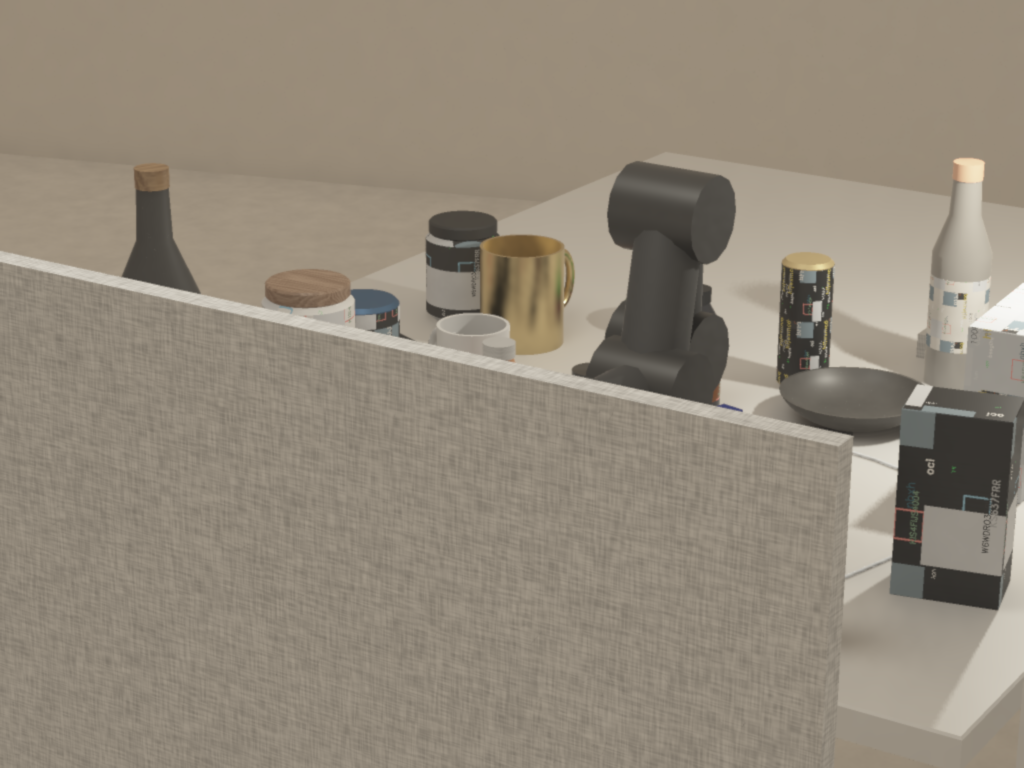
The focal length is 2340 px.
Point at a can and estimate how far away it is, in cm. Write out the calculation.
Position in the image: (804, 313)
Endpoints: (803, 370), (808, 252)
Span in pixels = sqrt((808 - 803)**2 + (370 - 252)**2) = 118 px
Real span ~ 11.9 cm
Depth = focal length * real span / span in pixels = 2340 * 11.9 / 118 = 236.0 cm
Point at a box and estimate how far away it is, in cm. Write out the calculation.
Position in the image: (956, 496)
Endpoints: (946, 602), (964, 390)
Span in pixels = sqrt((964 - 946)**2 + (602 - 390)**2) = 213 px
Real span ~ 17.2 cm
Depth = focal length * real span / span in pixels = 2340 * 17.2 / 213 = 189.0 cm
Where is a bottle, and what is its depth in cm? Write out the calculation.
Position in the image: (957, 279)
Endpoints: (931, 271), (990, 275)
Span in pixels = sqrt((990 - 931)**2 + (275 - 271)**2) = 59 px
Real span ~ 5.8 cm
Depth = focal length * real span / span in pixels = 2340 * 5.8 / 59 = 230.0 cm
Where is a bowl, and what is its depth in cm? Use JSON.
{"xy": [849, 397], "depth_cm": 234.0}
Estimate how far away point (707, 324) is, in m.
1.904
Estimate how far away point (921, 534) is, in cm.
188.9
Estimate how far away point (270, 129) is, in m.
5.808
